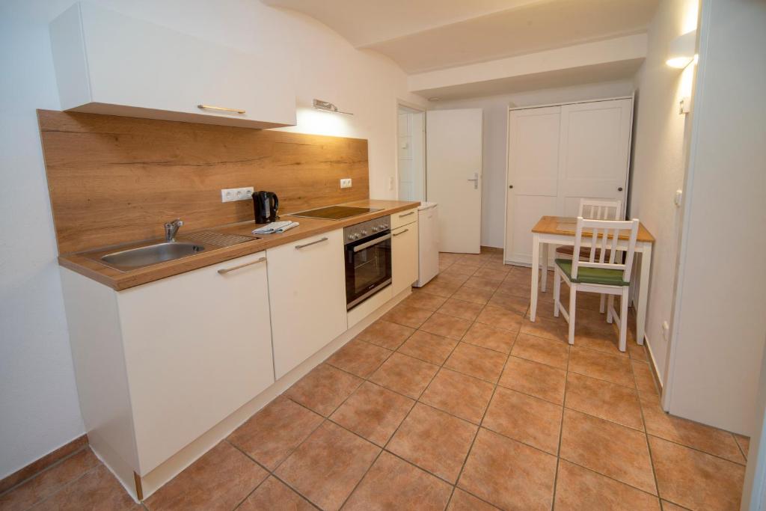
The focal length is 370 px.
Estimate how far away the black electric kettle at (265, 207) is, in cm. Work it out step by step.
Edge pixels: (264, 190), (264, 224)
Real size ≈ 20.9 cm
Apparent size = 224 - 190 = 34 px
Distance = focal length * real size / apparent size = 370 * 20.9 / 34 = 227.4 cm
